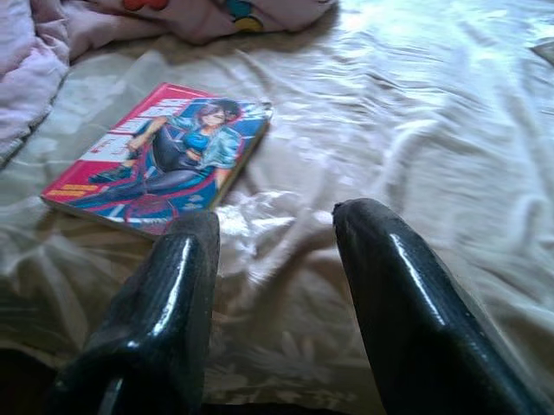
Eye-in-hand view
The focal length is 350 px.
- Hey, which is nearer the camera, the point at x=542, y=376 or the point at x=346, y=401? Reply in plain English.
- The point at x=542, y=376, I think.
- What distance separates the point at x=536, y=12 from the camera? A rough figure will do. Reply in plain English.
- The point at x=536, y=12 sits about 0.63 m away.
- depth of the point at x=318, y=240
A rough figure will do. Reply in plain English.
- That's 0.28 m.
